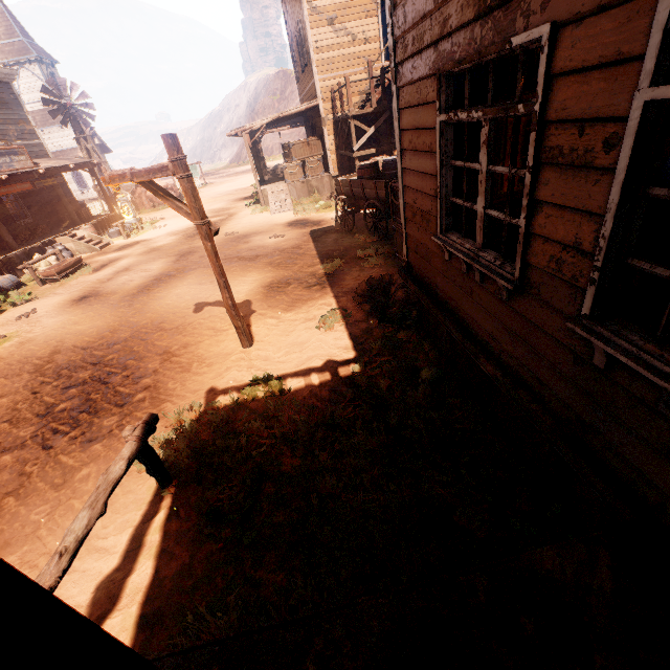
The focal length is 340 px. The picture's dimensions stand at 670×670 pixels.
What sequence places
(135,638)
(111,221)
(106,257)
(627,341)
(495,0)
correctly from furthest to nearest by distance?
1. (111,221)
2. (106,257)
3. (135,638)
4. (495,0)
5. (627,341)

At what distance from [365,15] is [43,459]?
62.8ft

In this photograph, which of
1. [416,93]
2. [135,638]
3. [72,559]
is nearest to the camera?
[72,559]

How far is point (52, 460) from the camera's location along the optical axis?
14.9 feet

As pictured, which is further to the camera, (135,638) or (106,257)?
(106,257)

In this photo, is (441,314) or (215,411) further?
(215,411)

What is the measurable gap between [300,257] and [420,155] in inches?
256

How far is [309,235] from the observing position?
1187cm

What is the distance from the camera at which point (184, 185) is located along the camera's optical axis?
464 centimetres

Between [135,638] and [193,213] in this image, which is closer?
[135,638]

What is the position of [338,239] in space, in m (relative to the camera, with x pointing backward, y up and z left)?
(-10.82, 3.09, -0.12)

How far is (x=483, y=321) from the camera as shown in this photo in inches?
127

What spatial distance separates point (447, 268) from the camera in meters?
3.75

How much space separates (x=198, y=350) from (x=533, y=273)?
18.6 feet

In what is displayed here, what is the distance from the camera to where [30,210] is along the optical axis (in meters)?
16.7

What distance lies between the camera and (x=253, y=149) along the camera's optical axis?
740 inches

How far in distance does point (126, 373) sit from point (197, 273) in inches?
199

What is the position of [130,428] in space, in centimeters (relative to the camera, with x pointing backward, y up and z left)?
(-338, -95, 207)

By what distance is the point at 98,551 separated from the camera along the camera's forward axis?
3.33 metres

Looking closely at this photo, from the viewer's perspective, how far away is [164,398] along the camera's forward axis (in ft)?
17.3

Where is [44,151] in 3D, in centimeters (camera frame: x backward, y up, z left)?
(-1798, 986, 1560)

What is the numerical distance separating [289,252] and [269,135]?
56.3 metres

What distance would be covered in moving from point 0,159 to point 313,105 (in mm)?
13324
